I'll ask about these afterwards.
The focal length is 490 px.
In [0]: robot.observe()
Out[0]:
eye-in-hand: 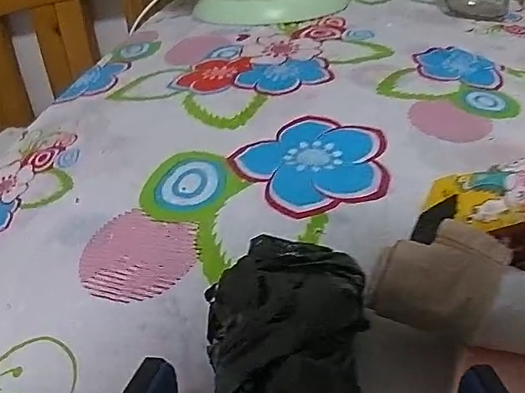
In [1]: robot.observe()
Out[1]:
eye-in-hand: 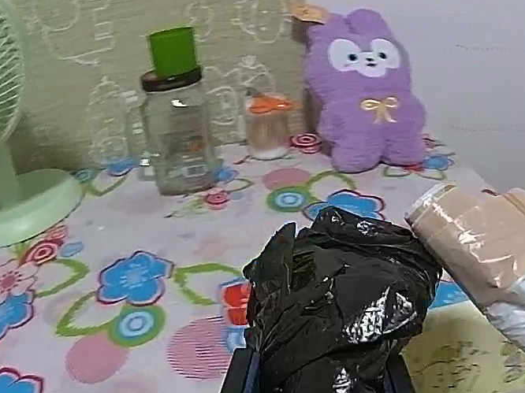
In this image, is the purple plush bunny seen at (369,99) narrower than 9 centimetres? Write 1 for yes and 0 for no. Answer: 0
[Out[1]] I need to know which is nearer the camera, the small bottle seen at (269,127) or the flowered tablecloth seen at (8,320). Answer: The flowered tablecloth
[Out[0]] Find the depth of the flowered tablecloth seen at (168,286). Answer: Around 19.2 centimetres
